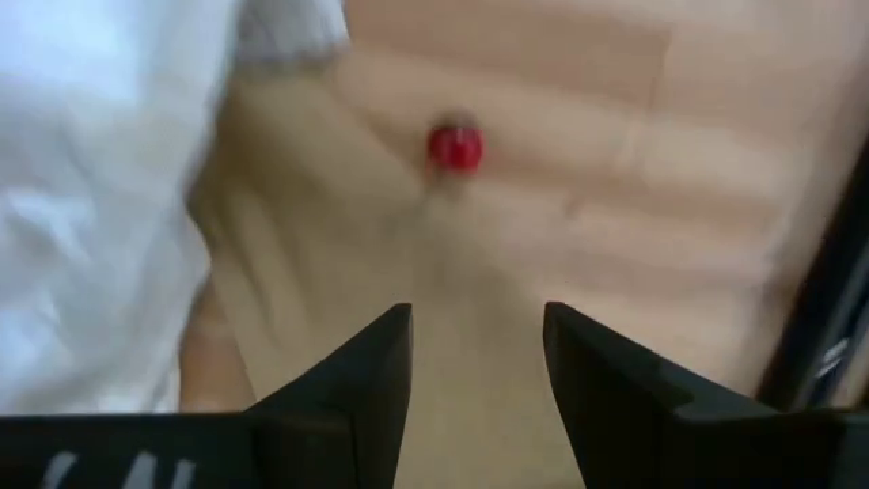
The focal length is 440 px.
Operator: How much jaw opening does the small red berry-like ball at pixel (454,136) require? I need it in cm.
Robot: 2.3 cm
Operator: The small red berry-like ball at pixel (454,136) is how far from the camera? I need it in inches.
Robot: 7.2 in
